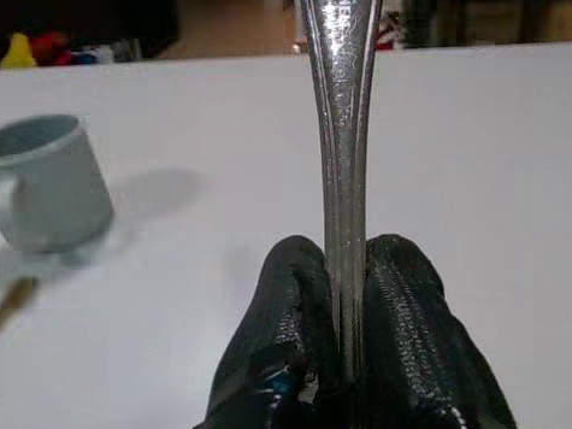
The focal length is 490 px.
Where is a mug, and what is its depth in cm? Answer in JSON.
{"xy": [35, 166], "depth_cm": 30.9}
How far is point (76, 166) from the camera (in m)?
0.337
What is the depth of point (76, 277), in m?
0.339
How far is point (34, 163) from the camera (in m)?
0.307
